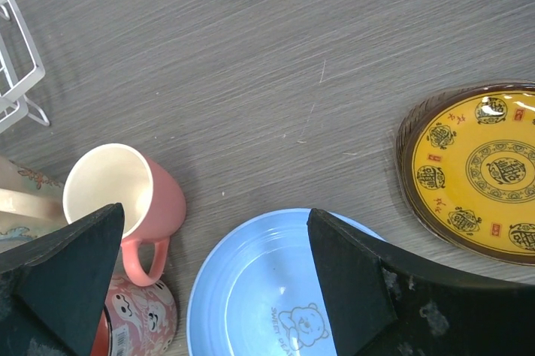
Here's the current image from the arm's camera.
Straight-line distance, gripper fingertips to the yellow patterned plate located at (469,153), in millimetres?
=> 255 mm
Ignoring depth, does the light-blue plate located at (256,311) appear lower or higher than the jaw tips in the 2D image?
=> lower
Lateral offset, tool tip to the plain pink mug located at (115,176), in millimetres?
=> left: 95 mm
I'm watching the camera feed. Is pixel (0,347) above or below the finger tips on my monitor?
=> below
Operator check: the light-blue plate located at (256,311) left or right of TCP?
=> right
